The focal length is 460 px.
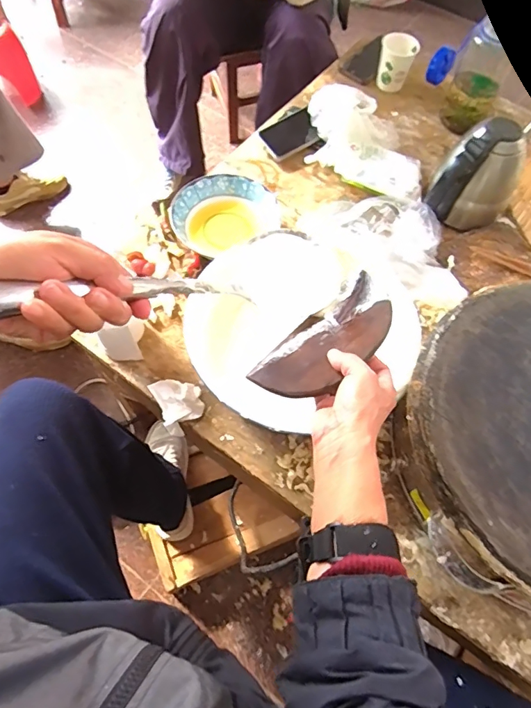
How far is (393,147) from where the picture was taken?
2.859 ft

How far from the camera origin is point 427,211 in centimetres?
74.4

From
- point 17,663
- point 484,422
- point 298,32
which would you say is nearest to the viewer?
point 17,663

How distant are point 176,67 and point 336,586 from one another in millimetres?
1197

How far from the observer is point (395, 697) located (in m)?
0.257

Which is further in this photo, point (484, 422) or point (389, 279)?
point (389, 279)

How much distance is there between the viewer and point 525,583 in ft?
1.398

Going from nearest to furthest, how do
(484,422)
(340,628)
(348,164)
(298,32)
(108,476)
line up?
(340,628), (484,422), (108,476), (348,164), (298,32)

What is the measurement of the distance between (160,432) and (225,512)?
21.0 centimetres

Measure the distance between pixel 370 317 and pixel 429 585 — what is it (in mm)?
332

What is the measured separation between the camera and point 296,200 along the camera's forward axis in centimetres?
82.2

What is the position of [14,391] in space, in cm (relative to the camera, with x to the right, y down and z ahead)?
(-29.3, 4.4, 54.1)

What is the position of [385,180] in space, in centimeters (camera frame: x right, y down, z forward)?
(20.7, -29.9, 80.2)

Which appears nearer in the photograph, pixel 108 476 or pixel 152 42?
pixel 108 476

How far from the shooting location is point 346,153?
0.826m

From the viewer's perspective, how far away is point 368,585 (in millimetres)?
299

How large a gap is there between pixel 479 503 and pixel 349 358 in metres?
0.196

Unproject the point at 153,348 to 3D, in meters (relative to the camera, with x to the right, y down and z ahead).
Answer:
(-0.162, -0.009, 0.672)

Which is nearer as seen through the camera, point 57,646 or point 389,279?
point 57,646

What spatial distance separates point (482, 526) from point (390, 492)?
0.165m

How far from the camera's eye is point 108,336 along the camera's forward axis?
32.73 inches

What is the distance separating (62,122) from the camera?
1.629 metres

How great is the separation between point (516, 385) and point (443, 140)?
1.997 ft
